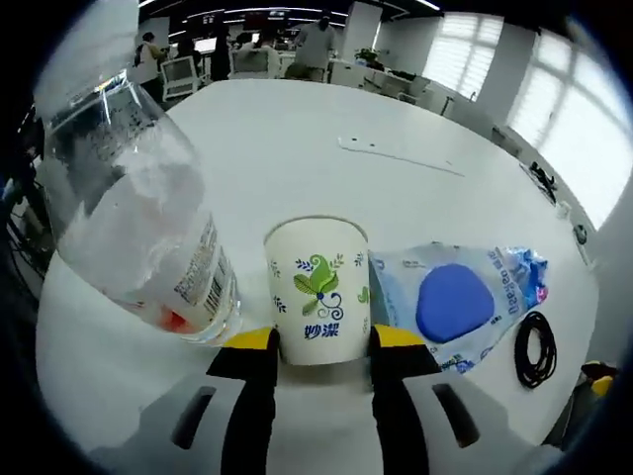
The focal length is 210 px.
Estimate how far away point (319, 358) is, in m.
0.088
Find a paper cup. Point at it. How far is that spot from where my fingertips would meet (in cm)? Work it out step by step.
Where the fingertips would meet: pixel (319, 316), depth ≈ 12.4 cm
Paper cup: pixel (315, 252), depth ≈ 9.7 cm
Ahead = object depth - fingertip depth = 9.7 - 12.4 = -2.7 cm
Right of the fingertips ≈ -0.2 cm
Down from the fingertips ≈ -4.3 cm
Total distance = √(ahead² + right² + down²) = √((-2.7)² + (-0.2)² + (-4.3)²) = 5.1 cm
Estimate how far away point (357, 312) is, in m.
0.097
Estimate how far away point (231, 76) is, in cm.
152.5
